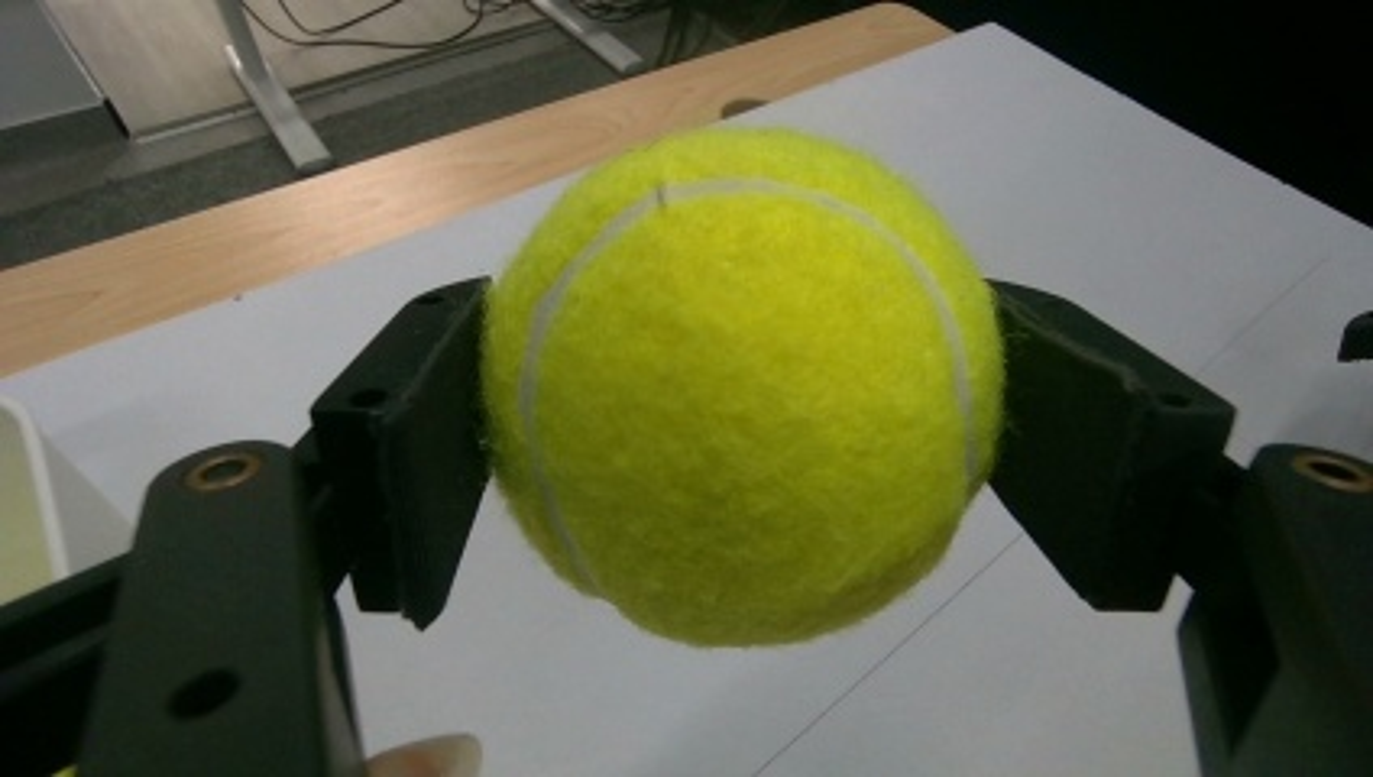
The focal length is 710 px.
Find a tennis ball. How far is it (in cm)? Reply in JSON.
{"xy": [739, 348], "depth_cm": 7.6}
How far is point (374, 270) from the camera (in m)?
0.352
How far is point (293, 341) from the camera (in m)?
0.320
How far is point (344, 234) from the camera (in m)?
0.395
